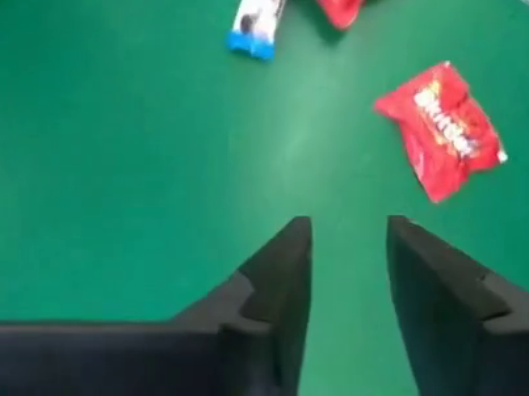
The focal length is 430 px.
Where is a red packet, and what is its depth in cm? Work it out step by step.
Position in the image: (450, 138)
Edges: (410, 80), (469, 175)
Size in the image = √((469 - 410)² + (175 - 80)²) = 112 px
True size ≈ 7.9 cm
Distance = focal length × true size / size in the image = 430 × 7.9 / 112 = 30.3 cm
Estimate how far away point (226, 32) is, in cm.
29.3
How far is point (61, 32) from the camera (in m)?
0.274
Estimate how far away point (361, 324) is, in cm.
27.0
